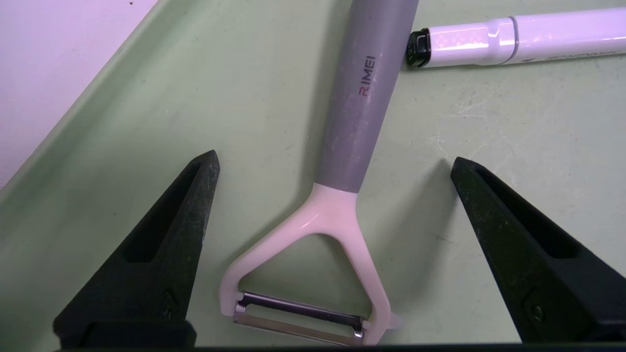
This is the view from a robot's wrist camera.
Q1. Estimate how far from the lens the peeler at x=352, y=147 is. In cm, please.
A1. It's about 11.2 cm away.

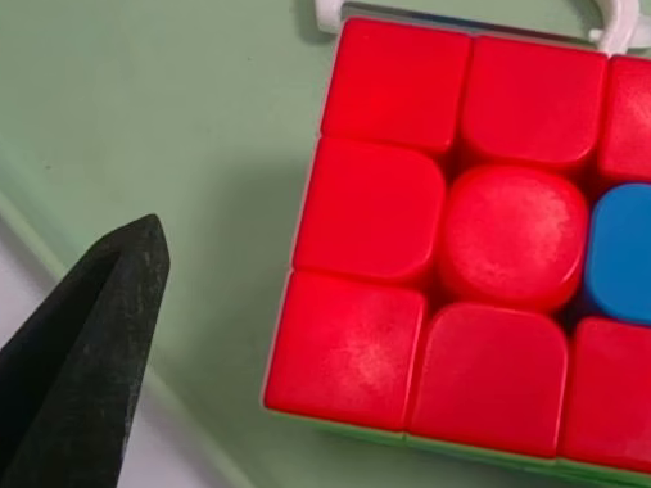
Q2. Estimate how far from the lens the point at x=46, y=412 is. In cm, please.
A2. It's about 8.6 cm away.

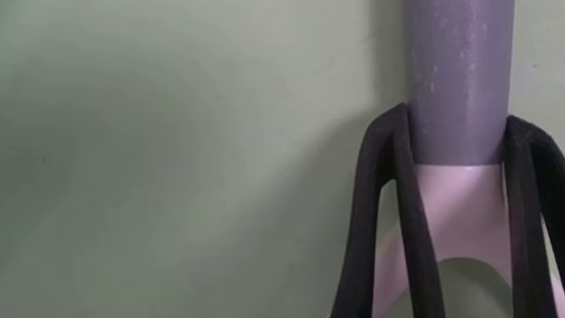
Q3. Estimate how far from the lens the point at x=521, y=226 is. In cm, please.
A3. It's about 8.9 cm away.

